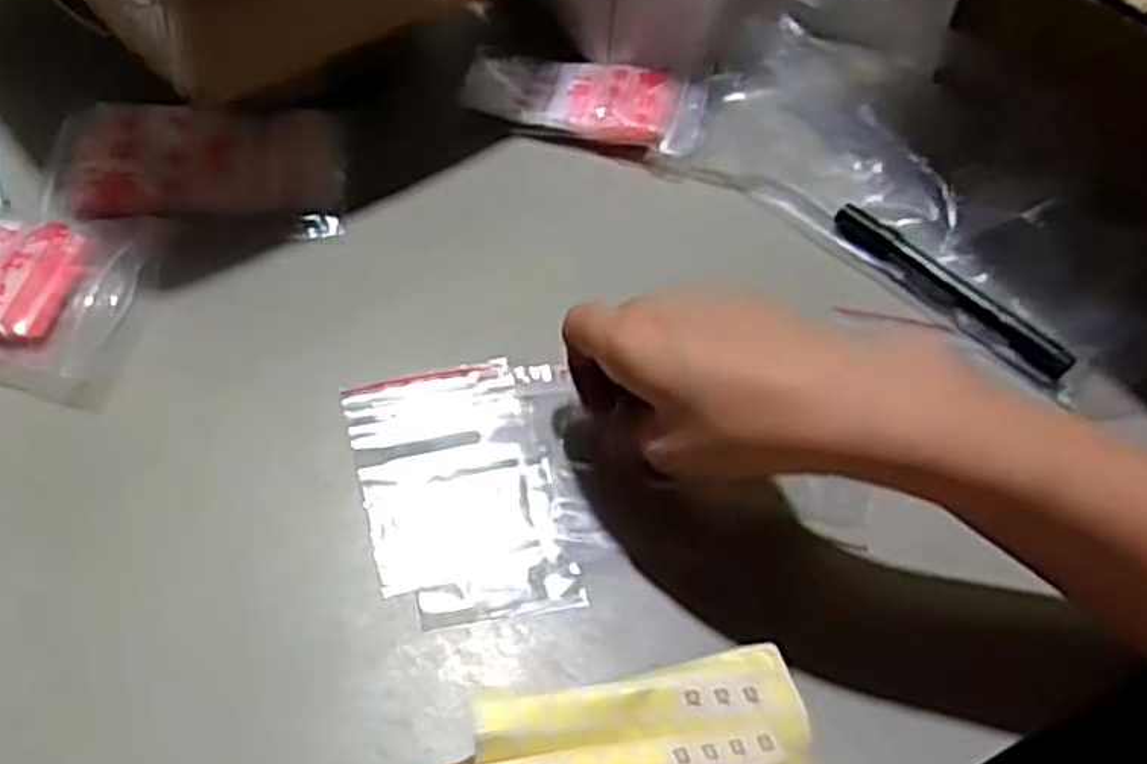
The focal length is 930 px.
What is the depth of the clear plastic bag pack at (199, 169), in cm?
52.3
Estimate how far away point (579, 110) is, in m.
0.552
